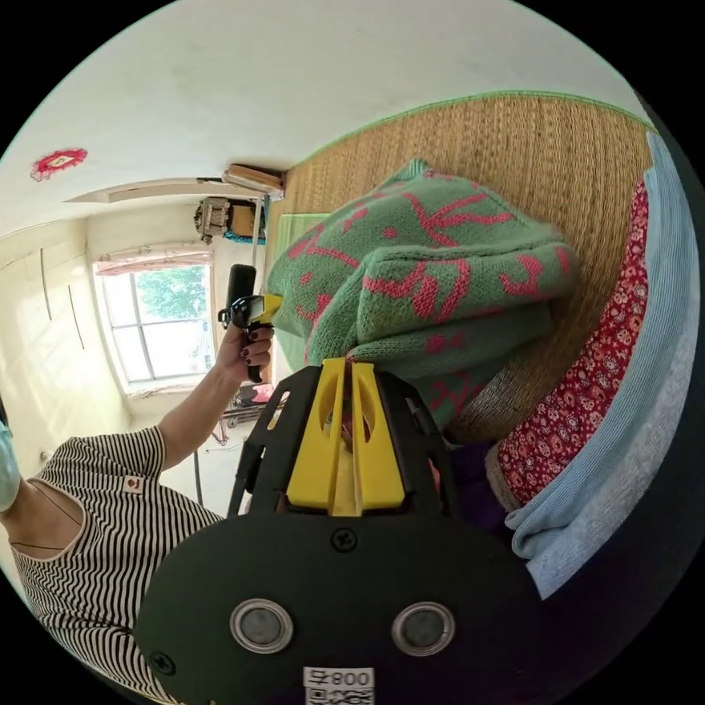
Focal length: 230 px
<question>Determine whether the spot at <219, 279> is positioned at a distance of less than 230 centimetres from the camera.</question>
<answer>no</answer>
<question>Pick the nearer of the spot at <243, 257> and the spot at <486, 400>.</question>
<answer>spot at <486, 400></answer>
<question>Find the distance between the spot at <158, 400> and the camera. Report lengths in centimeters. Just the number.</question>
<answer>319</answer>
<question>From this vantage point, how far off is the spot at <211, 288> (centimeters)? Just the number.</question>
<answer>288</answer>
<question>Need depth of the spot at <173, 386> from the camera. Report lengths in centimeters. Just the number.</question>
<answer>330</answer>
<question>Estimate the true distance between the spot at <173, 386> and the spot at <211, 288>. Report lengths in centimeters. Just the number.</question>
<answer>197</answer>
